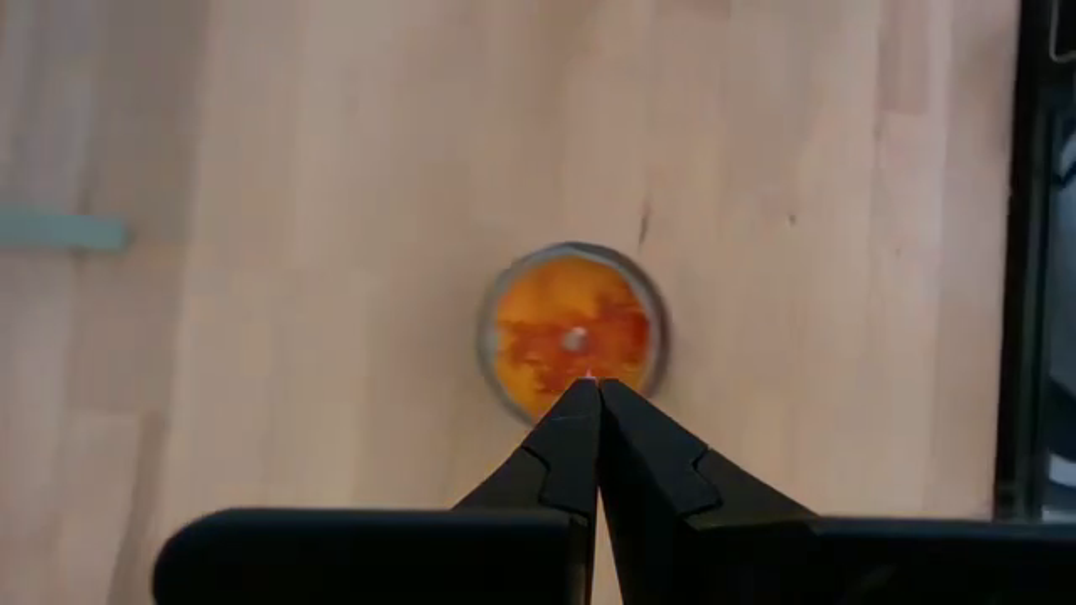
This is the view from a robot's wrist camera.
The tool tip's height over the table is 0.191 metres.
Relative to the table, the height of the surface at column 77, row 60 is 0.000 metres.
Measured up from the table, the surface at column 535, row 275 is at 0.085 metres.
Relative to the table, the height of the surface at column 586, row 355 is 0.082 metres.
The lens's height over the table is 0.299 metres.
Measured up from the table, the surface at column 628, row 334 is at 0.082 metres.
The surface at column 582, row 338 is 0.083 metres above the table.
